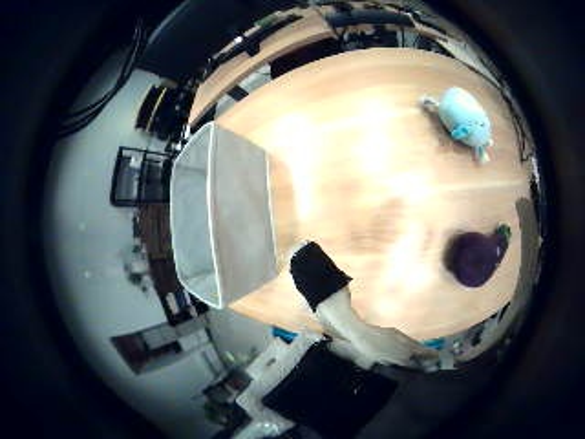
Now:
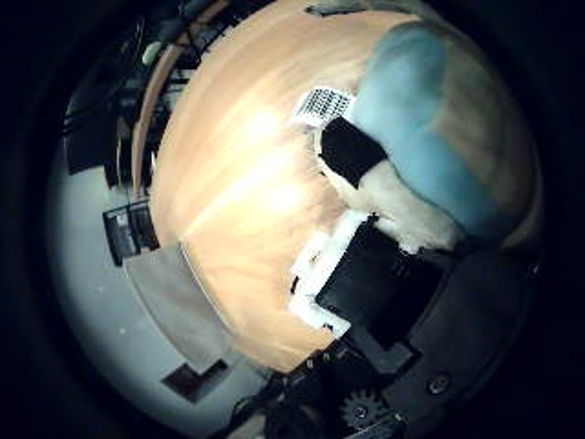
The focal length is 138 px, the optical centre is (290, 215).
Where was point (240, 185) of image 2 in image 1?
[384, 112]
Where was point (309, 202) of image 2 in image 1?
[419, 126]
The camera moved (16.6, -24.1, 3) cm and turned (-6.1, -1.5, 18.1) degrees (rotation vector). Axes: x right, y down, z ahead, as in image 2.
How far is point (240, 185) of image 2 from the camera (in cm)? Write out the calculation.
Match in image 1: (384, 112)
Lens distortion: too large to triangulate
Depth by eye: about 13.4 cm
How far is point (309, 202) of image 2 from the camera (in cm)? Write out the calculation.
Match in image 1: (419, 126)
Lens distortion: too large to triangulate
Depth by eye: about 10.3 cm
